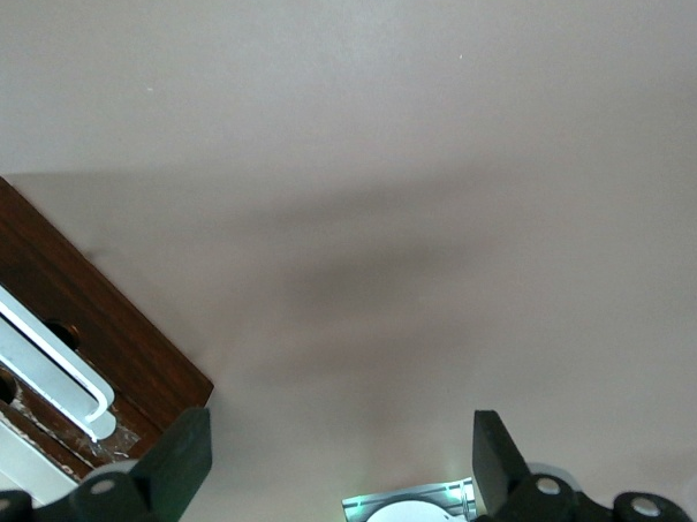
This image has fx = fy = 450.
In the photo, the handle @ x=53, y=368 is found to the left of the gripper.
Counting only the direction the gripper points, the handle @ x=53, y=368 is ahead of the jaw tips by 0.226 meters.
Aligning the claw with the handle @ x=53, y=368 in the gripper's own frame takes 0.274 meters left and 0.091 meters down.
